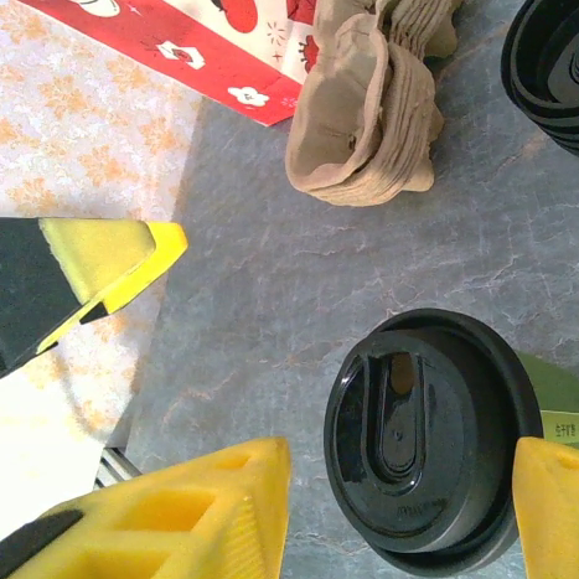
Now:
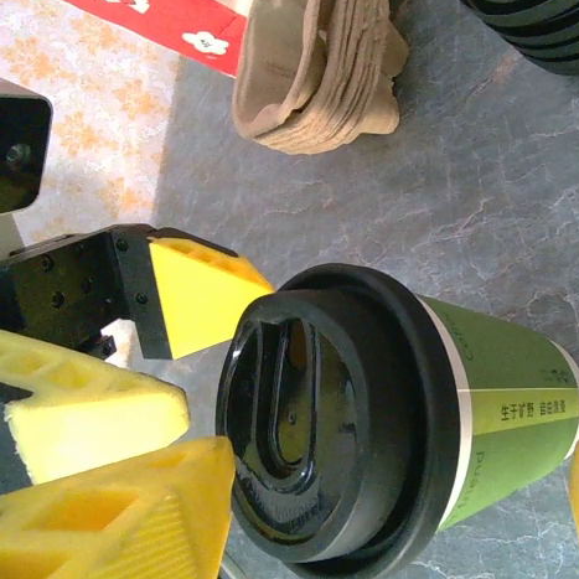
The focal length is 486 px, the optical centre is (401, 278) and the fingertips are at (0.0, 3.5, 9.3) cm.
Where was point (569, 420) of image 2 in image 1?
out of view
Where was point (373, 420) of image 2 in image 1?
[479, 434]
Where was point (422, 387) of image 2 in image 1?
[514, 408]
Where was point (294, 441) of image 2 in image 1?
[401, 454]
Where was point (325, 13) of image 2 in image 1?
[383, 92]
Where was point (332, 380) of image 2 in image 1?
[439, 403]
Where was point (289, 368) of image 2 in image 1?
[392, 394]
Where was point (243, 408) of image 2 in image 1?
[348, 428]
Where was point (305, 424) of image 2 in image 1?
[412, 440]
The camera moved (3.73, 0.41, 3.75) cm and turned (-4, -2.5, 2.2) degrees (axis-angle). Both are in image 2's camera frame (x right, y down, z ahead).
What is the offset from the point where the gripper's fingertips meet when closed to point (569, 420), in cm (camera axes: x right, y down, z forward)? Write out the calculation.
Match in image 1: out of view, so can't triangulate
Depth by eye: about 17.6 cm
Right of the camera = (x - centre x) * depth / focal length = (569 - 401) * 17.6 / 486 = 6.1 cm
Down from the camera = (y - centre y) * depth / focal length = (420 - 278) * 17.6 / 486 = 5.1 cm
Offset = (right, down, depth) - fingertips = (6.1, 5.1, 17.6) - (0.0, 3.5, 9.3) = (6.1, 1.6, 8.3) cm
Between the fingers? no
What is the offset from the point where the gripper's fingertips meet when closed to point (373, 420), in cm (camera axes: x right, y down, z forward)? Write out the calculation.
Match in image 1: (479, 434)
Lens distortion: small
Without the rotation = (479, 434) rotated by (4, 2.5, -2.2) degrees = (504, 395)
Parallax in x = 504 - 373 = 131 px
Pixels from centre = 504 - 401 = 103 px
Depth = (focal length * move right - pixels from centre * move ahead) / parallax = (486 * 3.73 - 103 * 3.75) / 131 = (1812.78 - 386.25) / 131 = 1426.53 / 131 = 10.9 cm
Right of the camera = (x - centre x) * depth / focal length = (373 - 401) * 10.9 / 486 = -0.6 cm
Down from the camera = (y - centre y) * depth / focal length = (420 - 278) * 10.9 / 486 = 3.2 cm
Offset = (right, down, depth) - fingertips = (-0.6, 3.2, 10.9) - (0.0, 3.5, 9.3) = (-0.6, -0.3, 1.6) cm
Between the fingers? maybe
